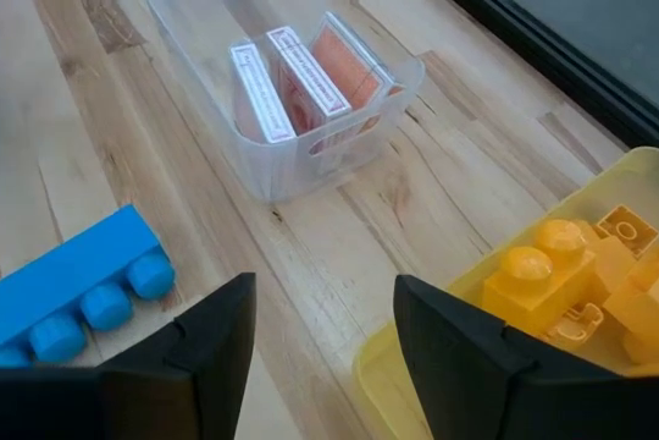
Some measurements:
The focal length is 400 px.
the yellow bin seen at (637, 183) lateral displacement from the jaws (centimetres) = 23.1 right
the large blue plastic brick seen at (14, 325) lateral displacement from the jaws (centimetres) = 17.0 left
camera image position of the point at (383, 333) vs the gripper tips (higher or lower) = lower
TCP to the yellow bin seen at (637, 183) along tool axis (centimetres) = 17.1
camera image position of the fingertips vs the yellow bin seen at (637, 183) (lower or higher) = lower
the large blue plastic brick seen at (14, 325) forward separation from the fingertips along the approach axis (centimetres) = 9.7
